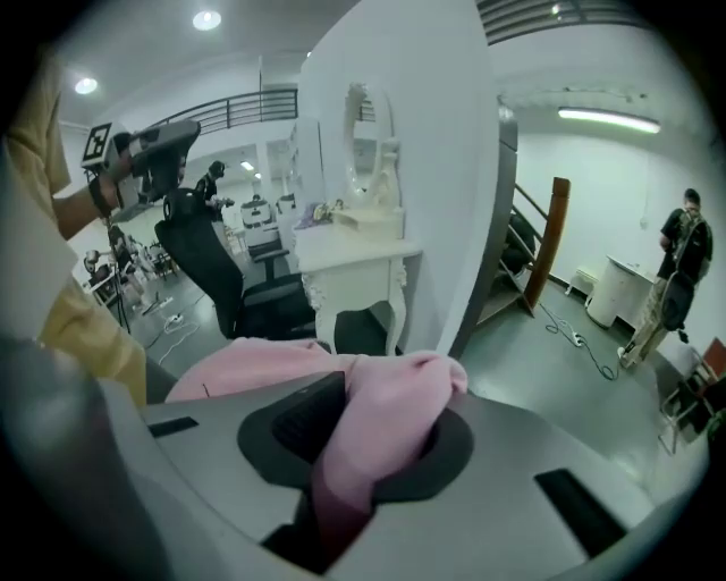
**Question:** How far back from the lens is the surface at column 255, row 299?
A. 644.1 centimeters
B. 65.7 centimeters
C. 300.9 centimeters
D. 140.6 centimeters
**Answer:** B.

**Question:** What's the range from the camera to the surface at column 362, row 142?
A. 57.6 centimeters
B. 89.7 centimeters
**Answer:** B.

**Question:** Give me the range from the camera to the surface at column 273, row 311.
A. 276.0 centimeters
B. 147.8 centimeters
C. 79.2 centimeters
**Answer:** C.

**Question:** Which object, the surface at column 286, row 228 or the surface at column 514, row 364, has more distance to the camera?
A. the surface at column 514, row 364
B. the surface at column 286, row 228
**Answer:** B.

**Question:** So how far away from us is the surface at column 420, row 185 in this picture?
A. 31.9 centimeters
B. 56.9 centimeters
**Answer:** B.

